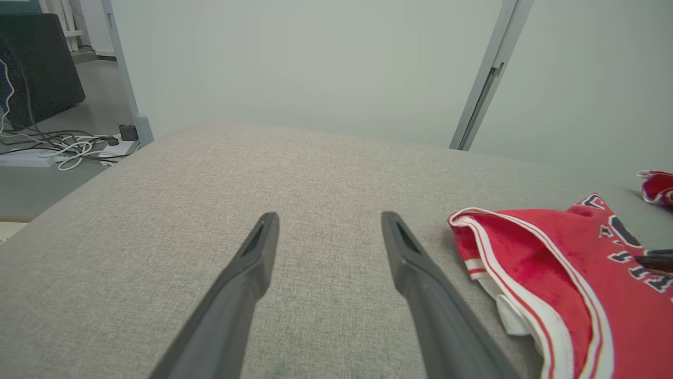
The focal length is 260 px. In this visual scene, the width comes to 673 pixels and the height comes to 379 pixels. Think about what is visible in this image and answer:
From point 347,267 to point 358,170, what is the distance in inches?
6.59

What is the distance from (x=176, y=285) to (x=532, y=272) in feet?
0.939

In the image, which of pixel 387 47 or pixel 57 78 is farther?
pixel 57 78

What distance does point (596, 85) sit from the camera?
66.7 centimetres

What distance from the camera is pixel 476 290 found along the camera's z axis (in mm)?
213

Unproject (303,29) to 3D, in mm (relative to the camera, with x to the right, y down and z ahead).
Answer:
(-83, -440, 655)

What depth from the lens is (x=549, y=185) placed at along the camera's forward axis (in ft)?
1.269

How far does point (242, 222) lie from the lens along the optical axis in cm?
25.0

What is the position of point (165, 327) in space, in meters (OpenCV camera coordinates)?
(-0.115, 0.086, 0.172)

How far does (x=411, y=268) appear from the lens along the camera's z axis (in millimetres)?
77

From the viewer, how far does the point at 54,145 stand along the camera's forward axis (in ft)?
3.385

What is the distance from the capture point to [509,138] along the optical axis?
777 millimetres

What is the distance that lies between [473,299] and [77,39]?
410.1 cm

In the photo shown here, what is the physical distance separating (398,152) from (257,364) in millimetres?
361

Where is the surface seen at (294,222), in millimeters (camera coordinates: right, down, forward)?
(-40, 21, 256)

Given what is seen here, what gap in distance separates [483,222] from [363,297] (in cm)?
13.1

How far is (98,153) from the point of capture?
103.7 centimetres

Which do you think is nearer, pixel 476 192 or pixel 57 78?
pixel 476 192

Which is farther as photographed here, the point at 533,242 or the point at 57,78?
the point at 57,78

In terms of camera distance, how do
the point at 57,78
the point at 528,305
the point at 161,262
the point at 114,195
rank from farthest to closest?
1. the point at 57,78
2. the point at 114,195
3. the point at 161,262
4. the point at 528,305

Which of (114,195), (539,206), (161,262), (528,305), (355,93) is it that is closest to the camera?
(528,305)

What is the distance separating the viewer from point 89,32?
2564 mm

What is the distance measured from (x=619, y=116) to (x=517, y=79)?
0.342 meters
